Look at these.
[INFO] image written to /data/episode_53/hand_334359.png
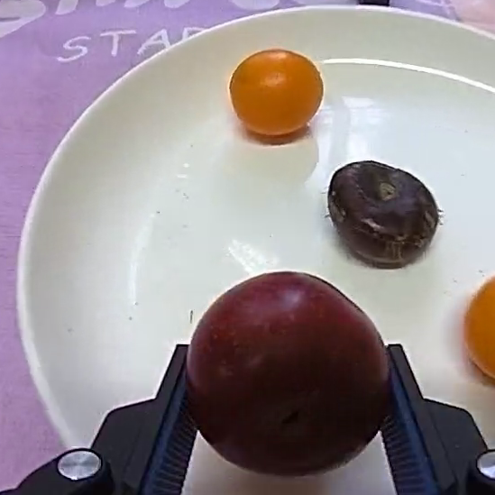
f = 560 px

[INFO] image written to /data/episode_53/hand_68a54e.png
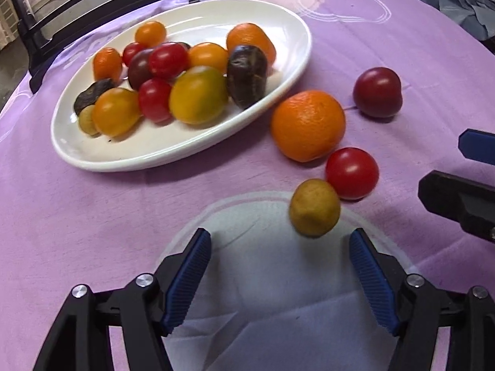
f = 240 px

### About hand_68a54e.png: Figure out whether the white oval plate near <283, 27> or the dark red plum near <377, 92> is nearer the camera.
the dark red plum

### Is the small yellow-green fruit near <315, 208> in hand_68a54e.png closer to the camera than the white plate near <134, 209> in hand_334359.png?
yes

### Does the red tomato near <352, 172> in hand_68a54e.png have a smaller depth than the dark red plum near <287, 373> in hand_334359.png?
no

